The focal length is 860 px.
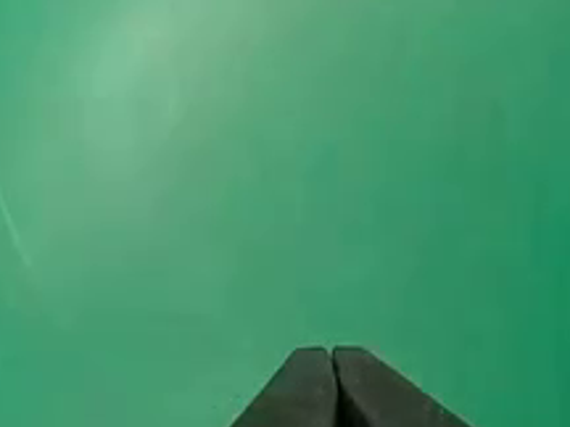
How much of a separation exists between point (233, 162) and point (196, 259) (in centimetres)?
2.9

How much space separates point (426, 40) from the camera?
0.264 m

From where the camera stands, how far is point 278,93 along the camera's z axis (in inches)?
9.64

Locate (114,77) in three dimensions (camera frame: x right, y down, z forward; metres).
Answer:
(-0.046, -0.036, 0.228)

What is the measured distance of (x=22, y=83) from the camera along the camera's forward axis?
0.219 metres

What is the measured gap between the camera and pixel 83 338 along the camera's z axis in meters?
0.219

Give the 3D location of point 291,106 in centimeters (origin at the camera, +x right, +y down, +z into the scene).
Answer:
(0.2, -3.0, 24.6)

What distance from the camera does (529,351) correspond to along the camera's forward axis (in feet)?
0.882

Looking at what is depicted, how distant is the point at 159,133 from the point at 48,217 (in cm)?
3.7

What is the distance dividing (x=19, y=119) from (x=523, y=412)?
0.173 metres

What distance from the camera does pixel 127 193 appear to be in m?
0.227

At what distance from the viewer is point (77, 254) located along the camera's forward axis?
0.221 meters

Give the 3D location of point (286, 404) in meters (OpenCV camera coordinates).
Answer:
(0.000, 0.019, 0.086)

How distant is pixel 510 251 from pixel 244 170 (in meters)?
0.090

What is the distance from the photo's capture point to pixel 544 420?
0.269m

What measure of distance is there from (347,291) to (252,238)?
0.107 ft

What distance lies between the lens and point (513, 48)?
276 millimetres

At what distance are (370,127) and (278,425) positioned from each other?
18.2cm
